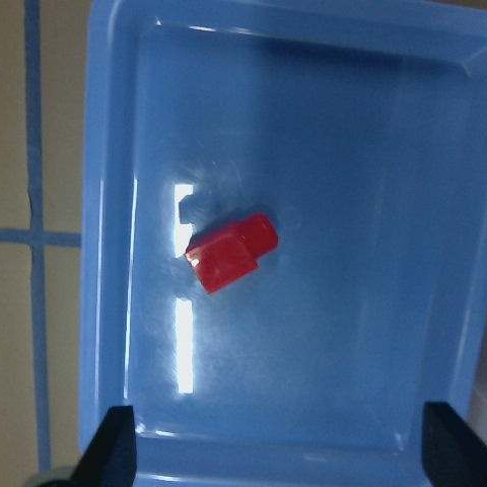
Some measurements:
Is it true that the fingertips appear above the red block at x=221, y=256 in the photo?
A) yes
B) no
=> B
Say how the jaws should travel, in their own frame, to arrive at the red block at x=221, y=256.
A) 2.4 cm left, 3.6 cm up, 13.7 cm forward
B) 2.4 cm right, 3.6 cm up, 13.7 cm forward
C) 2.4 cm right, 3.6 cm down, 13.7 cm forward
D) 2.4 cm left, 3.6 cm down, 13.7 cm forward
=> A
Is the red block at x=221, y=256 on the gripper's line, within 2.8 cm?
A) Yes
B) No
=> B
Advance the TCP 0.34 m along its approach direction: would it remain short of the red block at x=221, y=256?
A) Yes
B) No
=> B
